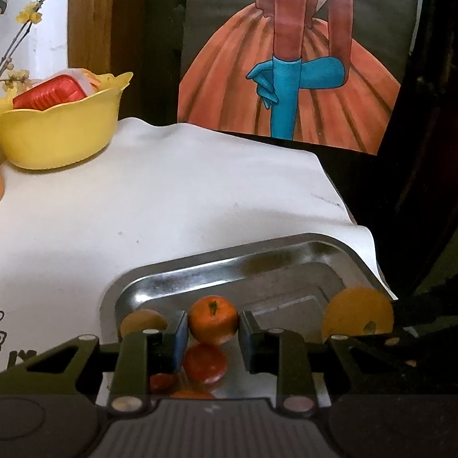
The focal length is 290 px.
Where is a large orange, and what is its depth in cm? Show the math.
Pixel: (213, 317)
Endpoints: (213, 295), (213, 344)
Apparent size = 344 - 295 = 49 px
Physical size ≈ 2.7 cm
Distance = focal length · physical size / apparent size = 290 · 2.7 / 49 = 16.0 cm
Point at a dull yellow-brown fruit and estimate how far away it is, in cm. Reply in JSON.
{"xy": [355, 312], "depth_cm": 14.4}
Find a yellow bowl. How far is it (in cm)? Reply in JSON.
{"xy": [62, 135], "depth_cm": 27.9}
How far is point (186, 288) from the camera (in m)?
0.209
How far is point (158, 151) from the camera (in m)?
0.387
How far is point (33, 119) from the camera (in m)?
0.241
